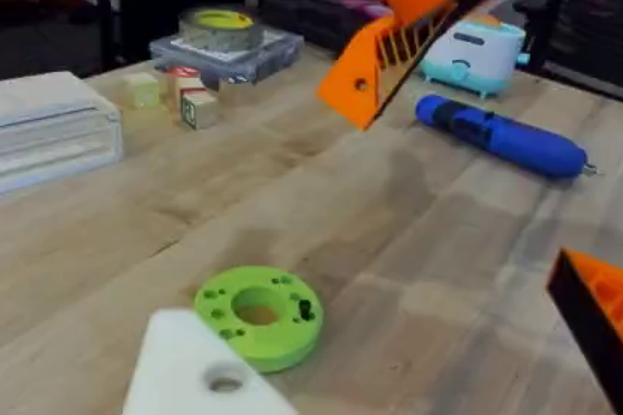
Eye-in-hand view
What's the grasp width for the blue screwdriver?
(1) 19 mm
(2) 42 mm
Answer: 2
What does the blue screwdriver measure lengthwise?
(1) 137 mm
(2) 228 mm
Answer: 2
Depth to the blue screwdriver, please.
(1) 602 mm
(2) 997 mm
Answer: 1
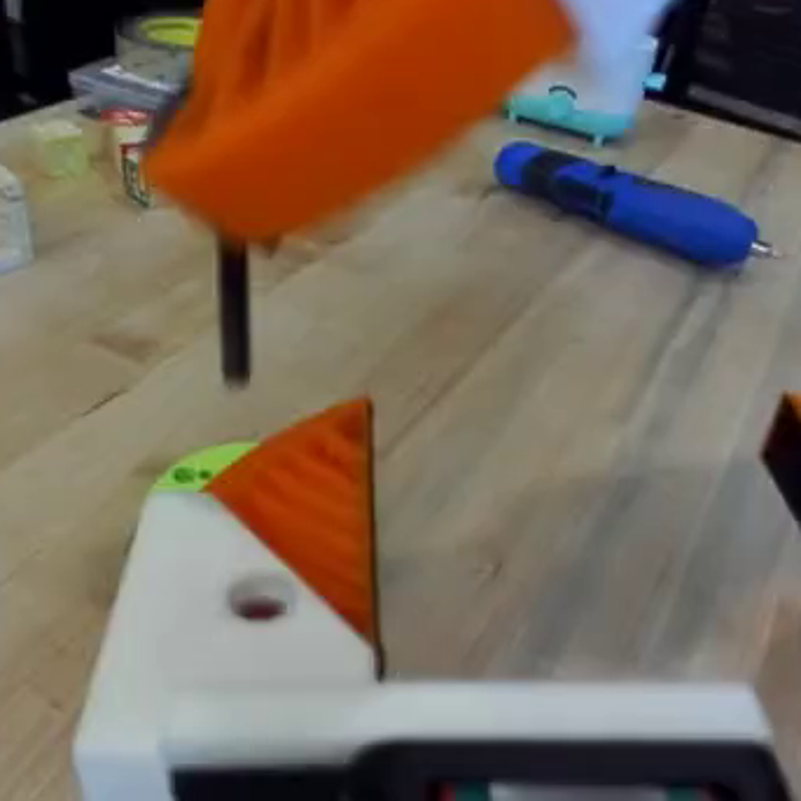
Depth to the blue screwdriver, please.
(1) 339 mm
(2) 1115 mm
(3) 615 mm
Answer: 3
